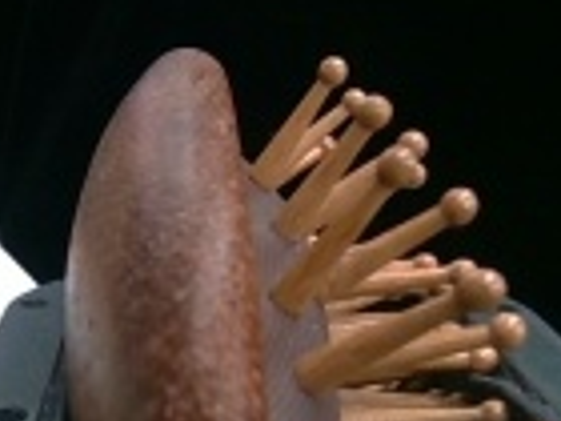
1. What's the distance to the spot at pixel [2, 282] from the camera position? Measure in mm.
499 mm
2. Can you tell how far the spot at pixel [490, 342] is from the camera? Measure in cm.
9.5 cm
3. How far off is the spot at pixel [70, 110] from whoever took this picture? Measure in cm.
147.2 cm
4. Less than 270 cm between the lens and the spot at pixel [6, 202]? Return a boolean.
true
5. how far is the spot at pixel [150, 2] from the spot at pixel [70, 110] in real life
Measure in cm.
23.0 cm
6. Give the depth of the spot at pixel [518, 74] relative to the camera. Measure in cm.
109.6 cm
